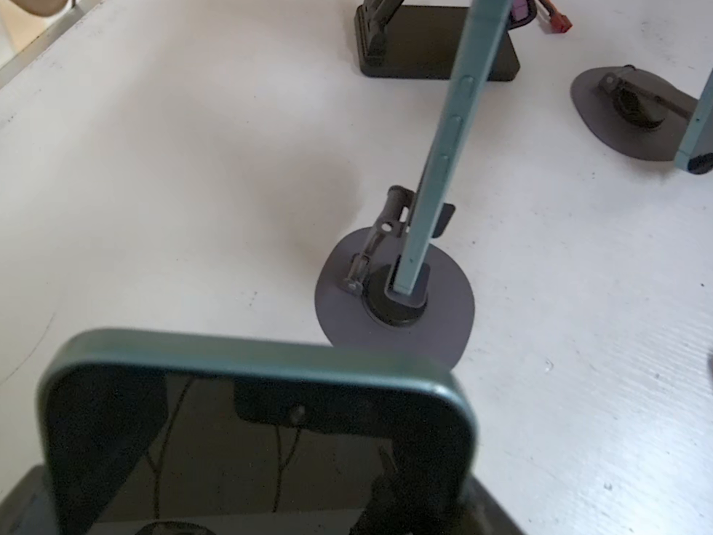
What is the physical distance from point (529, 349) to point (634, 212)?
0.120m

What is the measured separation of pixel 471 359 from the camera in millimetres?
276

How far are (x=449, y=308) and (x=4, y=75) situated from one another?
356 millimetres

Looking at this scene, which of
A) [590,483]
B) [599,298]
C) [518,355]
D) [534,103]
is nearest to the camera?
[590,483]

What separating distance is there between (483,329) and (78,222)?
236 mm

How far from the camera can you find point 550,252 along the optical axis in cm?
31.5

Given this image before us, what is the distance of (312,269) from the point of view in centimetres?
27.9

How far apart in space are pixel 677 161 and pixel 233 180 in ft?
0.879

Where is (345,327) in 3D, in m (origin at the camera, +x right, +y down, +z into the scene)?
(-0.009, 0.029, 0.266)

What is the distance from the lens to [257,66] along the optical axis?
13.55 inches

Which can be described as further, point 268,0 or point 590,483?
point 268,0

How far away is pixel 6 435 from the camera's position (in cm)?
20.9

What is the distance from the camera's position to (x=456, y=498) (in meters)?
0.092

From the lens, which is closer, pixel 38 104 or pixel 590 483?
pixel 590 483

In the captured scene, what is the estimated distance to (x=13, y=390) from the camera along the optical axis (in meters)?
0.217

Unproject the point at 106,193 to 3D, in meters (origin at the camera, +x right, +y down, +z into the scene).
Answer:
(-0.154, -0.043, 0.274)

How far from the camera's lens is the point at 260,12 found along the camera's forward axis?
0.371 m

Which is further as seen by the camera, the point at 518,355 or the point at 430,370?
the point at 518,355

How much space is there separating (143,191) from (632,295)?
0.941 feet

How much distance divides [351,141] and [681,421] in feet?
0.719

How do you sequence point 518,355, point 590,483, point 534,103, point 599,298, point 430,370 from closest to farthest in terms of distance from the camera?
point 430,370 → point 590,483 → point 518,355 → point 599,298 → point 534,103

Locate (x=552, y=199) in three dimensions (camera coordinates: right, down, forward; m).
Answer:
(0.117, -0.042, 0.334)

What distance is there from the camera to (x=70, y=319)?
237 millimetres
